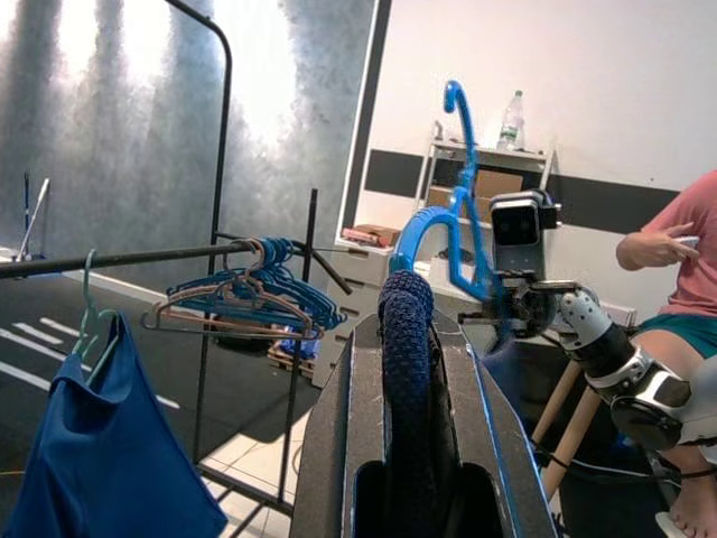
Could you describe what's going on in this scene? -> A robot setup seems to be working with clothes hangers and fabric, with a gripper in the foreground and another robot arm on the right. A black rail on the left holds a bunch of hangers and a blue garment. A person in a pink top and green shorts sits at the right, near a shelf and some drawers.
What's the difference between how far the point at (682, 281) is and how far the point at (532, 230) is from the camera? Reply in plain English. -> Along the optical axis, the point at (682, 281) lies beyond the point at (532, 230) by 28.3 in.
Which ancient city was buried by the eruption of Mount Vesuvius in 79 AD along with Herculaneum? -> Pompeii was buried by that eruption.
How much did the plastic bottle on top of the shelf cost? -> Can't tell from a photo.
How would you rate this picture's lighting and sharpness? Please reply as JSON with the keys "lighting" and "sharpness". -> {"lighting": "bright indoor light with glare on the gray wall", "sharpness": "fairly clear overall, with some blur around the raised blue hanger"}
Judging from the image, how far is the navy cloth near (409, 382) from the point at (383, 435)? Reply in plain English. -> The estimated distance from the point at (383, 435) to the navy cloth near (409, 382) is 0.5 in.
